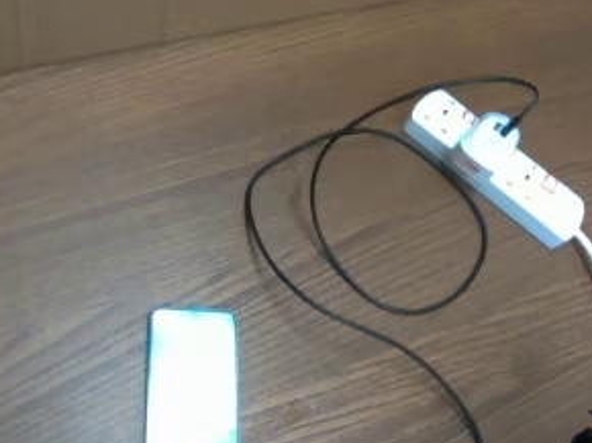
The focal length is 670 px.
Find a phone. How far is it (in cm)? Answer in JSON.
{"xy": [192, 417], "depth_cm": 54.2}
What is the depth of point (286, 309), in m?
0.61
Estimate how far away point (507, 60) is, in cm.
79.6
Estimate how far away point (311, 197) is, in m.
0.66
